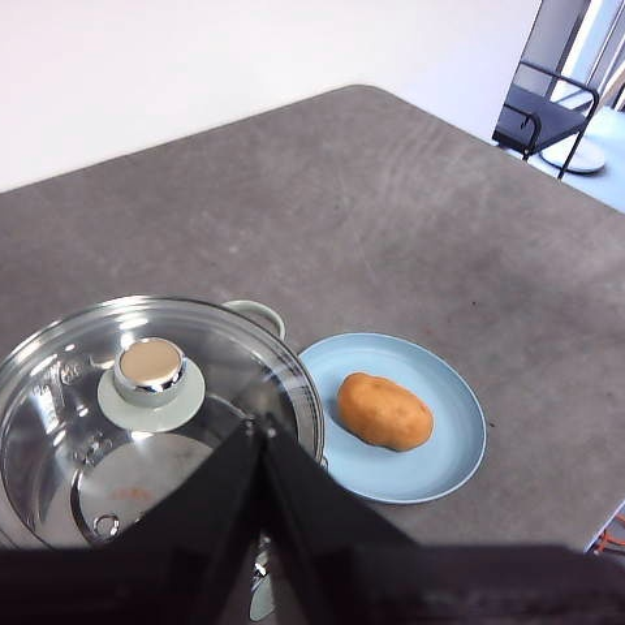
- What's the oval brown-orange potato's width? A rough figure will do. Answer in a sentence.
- A grasp on the oval brown-orange potato requires a jaw opening of about 60mm.
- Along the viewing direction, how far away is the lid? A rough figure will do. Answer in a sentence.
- The distance from the camera to the lid comes out to 376mm.
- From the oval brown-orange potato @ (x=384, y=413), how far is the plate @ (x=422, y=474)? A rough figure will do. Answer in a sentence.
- Measured in 3D, the distance from the oval brown-orange potato @ (x=384, y=413) to the plate @ (x=422, y=474) is 71mm.
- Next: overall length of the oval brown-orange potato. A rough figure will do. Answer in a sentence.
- Measured end to end, the oval brown-orange potato is approximately 92mm.
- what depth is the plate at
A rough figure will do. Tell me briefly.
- The plate sits 555mm from the camera.
